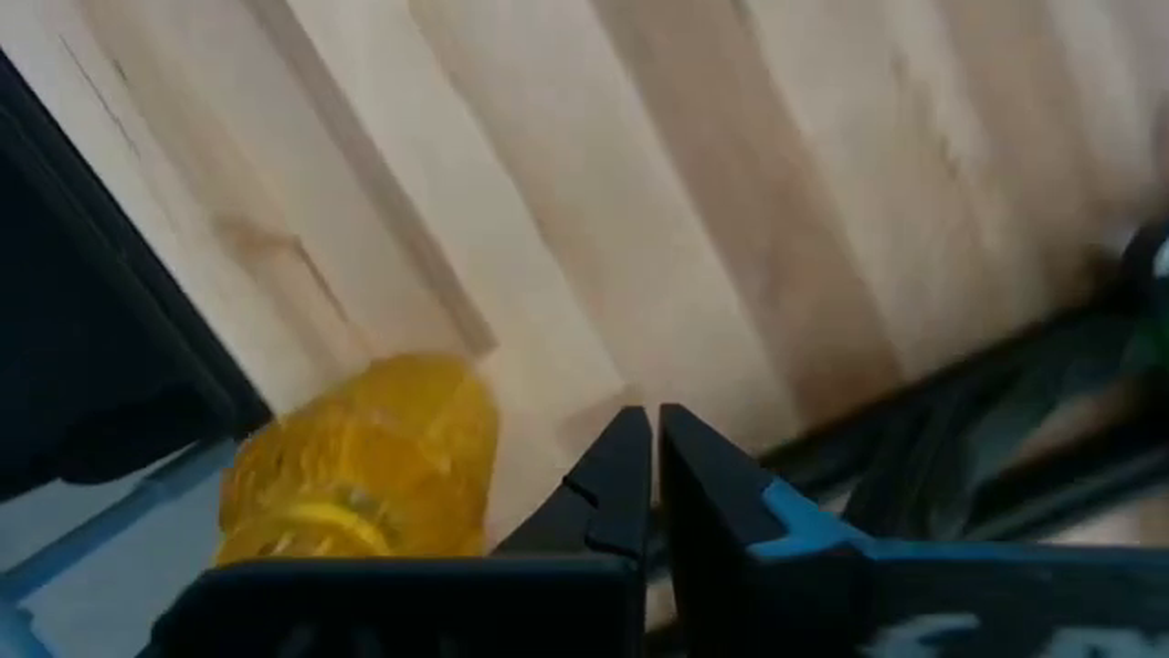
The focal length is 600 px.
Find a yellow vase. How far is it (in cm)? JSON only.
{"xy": [358, 481], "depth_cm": 14.9}
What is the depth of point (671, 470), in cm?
8.6
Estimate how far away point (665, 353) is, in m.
0.227
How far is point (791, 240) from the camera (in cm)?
21.4
